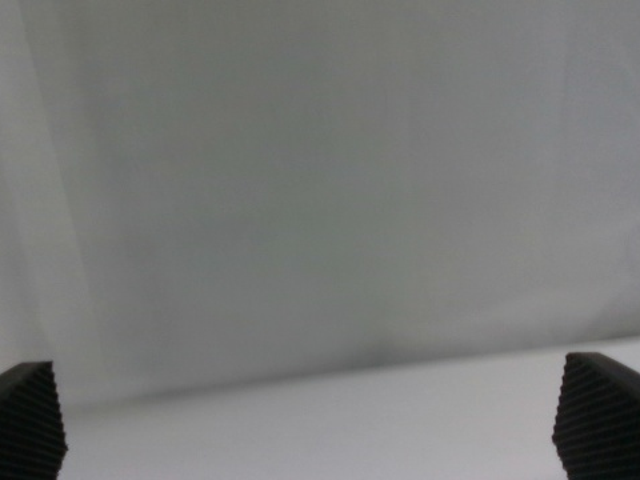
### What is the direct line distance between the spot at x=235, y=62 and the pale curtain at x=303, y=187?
Best guess: 0.134 meters.

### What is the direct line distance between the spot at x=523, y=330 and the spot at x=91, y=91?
Best guess: 0.495 meters.

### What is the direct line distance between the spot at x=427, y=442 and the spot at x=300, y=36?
Best guess: 0.369 meters.

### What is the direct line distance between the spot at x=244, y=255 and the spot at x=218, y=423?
Best guess: 0.167 meters.

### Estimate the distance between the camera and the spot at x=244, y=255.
0.608 meters or so.

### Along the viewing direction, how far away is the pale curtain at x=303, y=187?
Looks like 0.592 meters.

